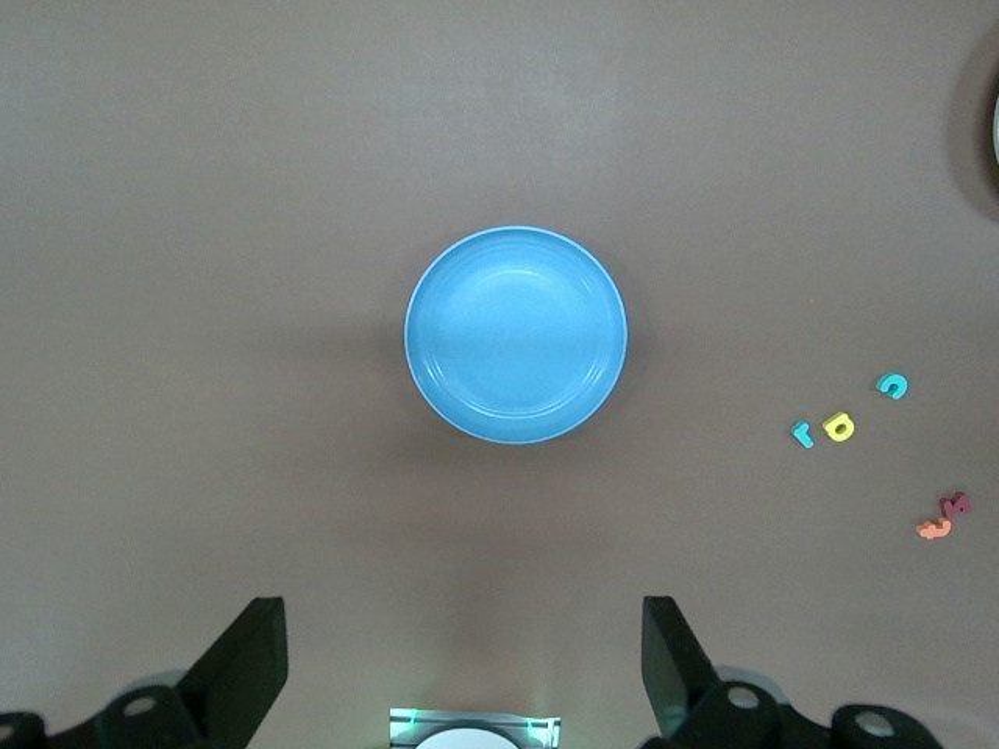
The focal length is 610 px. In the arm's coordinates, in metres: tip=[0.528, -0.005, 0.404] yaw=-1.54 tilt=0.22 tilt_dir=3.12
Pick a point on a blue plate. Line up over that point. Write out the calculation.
Blue plate: pixel (515, 319)
Spot straight below the gripper: (497, 313)
Offset right in the image ≈ 0.018 m
Offset up in the image ≈ -0.006 m
Image right, in the arm's axes = (cos(yaw), sin(yaw)) = (cos(-1.54), sin(-1.54)) = (0.031, -1.000)
Image up, in the arm's axes = (-sin(yaw), cos(yaw)) = (1.000, 0.031)
Move = offset right × image right + offset up × image up = 0.018 × (0.031, -1.000) + (-0.006) × (1.000, 0.031) = (-0.005, -0.018) m
Target = tip + move = (0.528, -0.005) + (-0.005, -0.018) = (0.523, -0.023) m
Length of the move = √((-0.005)² + (-0.018)²) = 0.019 m
Lined up already (within 0.02 m)? 0.019 < 0.02, so yes
